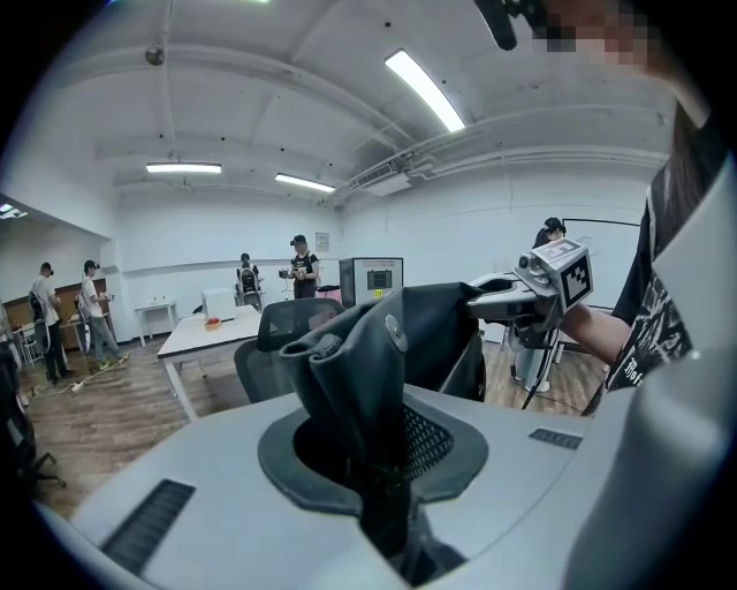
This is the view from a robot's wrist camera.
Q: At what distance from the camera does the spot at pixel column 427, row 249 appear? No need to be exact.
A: Roughly 11 ft.
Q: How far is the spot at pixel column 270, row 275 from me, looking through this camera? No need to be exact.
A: Roughly 13 ft.
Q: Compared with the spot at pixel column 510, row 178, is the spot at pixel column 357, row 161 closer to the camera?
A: No.
